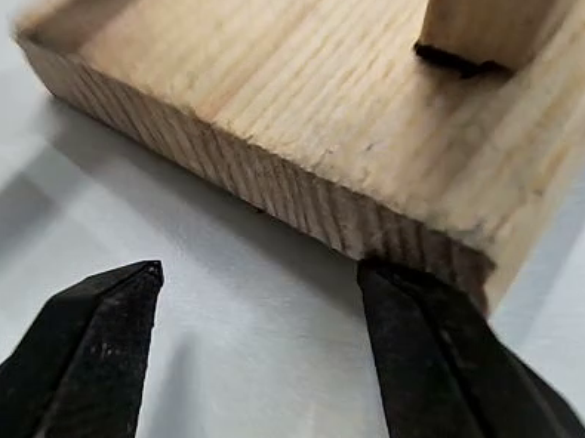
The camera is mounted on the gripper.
[request] Range to the point at (255, 375)?
[reply] 0.102 m.
[request] Tell me how far into the scene the point at (354, 139) sits, measured from the camera.
[reply] 0.096 m.
[request] How far away does the point at (276, 273) sit from the point where this was shot?
[reply] 0.115 m.
[request] Find the real distance, not the image one, between the point at (354, 139) and the point at (255, 320).
[reply] 0.048 m.
[request] Q: distance between the point at (276, 273) and the point at (408, 51)?
[reply] 0.061 m.
[request] From this vantage point, how far off is the point at (486, 196)?
[reply] 0.085 m.
[request] Depth of the point at (31, 221) from the viewer?
[reply] 0.128 m.
